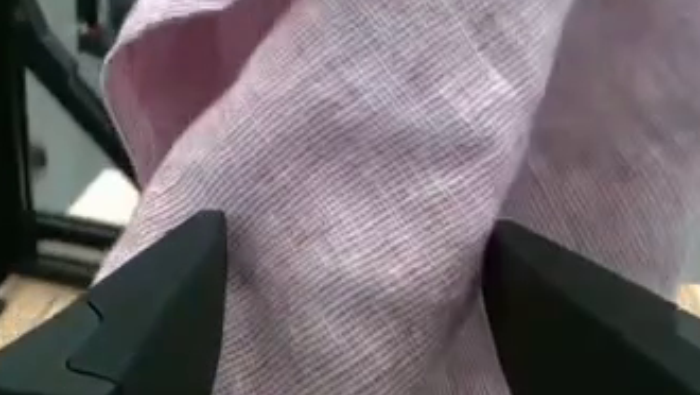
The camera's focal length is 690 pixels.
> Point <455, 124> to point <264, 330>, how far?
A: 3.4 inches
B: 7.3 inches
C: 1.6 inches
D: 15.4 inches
C
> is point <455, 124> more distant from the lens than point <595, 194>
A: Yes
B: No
B
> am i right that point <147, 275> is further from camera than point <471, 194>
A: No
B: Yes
A
